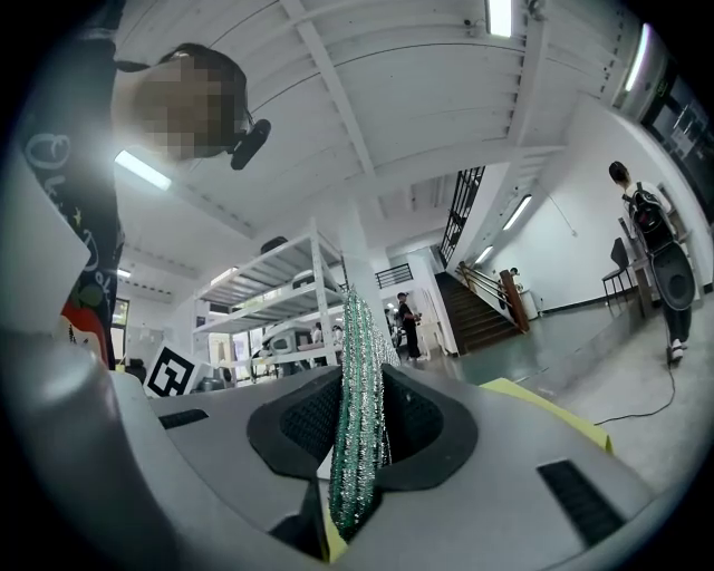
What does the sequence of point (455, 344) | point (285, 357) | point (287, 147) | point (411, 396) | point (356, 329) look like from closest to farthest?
point (411, 396), point (356, 329), point (285, 357), point (287, 147), point (455, 344)

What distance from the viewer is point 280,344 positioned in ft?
3.557

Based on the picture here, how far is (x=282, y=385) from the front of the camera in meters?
0.072

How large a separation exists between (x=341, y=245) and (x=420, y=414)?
165.4cm

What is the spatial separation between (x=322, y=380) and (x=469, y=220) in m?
4.527

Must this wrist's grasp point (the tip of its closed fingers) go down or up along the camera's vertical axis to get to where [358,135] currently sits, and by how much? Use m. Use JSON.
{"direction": "up", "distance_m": 1.477}

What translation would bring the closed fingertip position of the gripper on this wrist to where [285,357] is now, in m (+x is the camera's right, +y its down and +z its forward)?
(-0.515, 0.431, 0.899)

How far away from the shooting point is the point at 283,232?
208.7 cm

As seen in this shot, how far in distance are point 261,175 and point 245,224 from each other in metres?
0.893

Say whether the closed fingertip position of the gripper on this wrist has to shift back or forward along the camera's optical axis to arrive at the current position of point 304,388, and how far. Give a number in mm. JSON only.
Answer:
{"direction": "back", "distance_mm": 36}

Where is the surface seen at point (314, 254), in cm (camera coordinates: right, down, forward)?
(-34.9, -20.8, 114.2)

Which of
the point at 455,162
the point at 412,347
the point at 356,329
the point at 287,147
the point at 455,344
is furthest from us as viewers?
the point at 412,347

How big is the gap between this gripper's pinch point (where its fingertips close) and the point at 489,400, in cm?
8.1

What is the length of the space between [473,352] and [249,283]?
11.607ft

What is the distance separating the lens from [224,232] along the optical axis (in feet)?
6.525

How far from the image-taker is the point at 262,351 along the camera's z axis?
110.2 centimetres

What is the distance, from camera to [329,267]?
176.9cm

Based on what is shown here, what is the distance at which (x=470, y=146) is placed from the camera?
5.022 feet

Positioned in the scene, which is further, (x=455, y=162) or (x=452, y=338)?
(x=452, y=338)

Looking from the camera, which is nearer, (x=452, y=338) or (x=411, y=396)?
(x=411, y=396)

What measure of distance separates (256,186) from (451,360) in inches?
153.27

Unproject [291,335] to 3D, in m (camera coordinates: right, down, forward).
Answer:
(-0.519, 0.365, 1.129)

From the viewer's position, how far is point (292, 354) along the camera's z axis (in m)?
0.992

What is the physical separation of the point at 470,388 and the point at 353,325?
7.4cm

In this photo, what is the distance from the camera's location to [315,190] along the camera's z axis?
6.369 ft

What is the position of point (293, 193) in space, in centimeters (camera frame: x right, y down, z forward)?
(-89.1, -116.2, 190.4)
